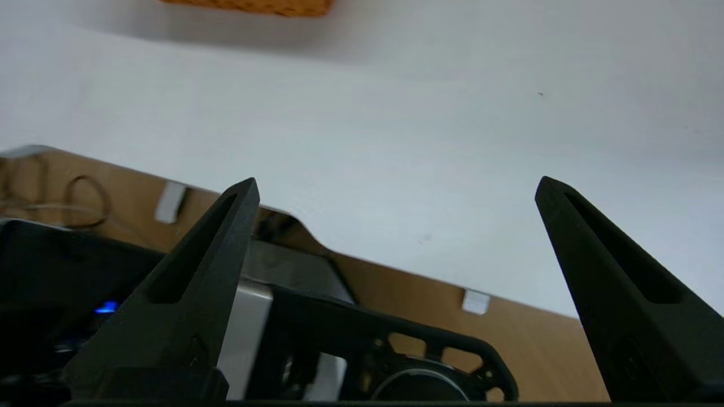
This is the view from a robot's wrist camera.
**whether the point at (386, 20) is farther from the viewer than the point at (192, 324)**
yes

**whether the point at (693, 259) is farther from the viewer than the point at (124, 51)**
no

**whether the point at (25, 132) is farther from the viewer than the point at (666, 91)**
yes

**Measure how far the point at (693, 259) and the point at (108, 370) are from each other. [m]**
0.41 m

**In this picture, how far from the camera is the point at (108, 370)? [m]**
0.06 m

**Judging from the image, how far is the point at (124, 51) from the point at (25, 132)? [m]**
0.14 m

